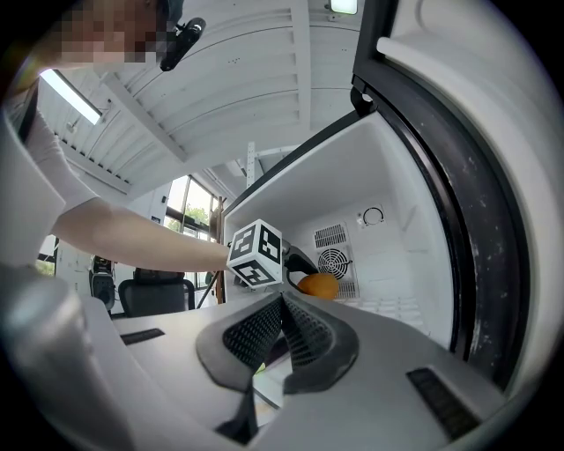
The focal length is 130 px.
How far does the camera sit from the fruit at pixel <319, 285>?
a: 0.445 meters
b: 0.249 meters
b
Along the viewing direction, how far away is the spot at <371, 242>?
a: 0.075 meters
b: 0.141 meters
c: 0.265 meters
c
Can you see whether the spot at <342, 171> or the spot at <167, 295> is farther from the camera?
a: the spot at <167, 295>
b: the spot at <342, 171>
a
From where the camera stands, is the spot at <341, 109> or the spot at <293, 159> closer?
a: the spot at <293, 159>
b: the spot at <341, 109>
a
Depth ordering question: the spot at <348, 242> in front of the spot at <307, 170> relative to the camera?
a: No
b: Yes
a
